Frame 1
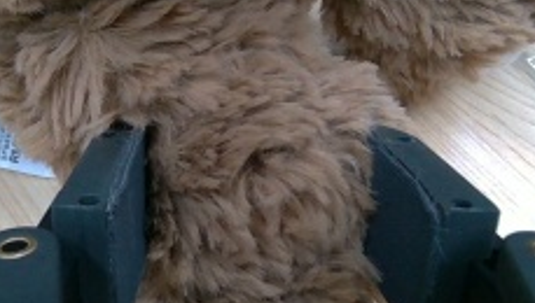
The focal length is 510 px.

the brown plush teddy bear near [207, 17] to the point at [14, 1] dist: 3.5 cm
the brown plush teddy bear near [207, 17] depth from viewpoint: 9.6 cm
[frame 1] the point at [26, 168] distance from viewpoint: 15.1 cm
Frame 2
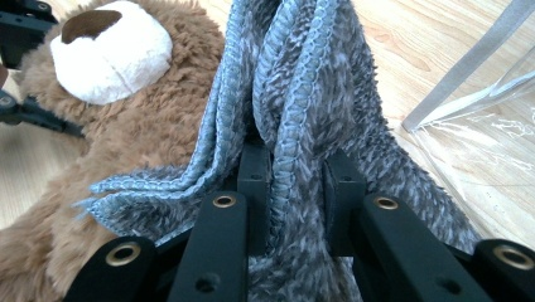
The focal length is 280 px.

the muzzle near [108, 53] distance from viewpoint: 14.3 cm
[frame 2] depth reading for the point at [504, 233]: 18.8 cm
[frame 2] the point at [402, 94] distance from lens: 24.6 cm
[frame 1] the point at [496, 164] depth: 18.2 cm
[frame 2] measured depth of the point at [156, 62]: 15.4 cm
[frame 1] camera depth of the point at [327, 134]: 9.3 cm
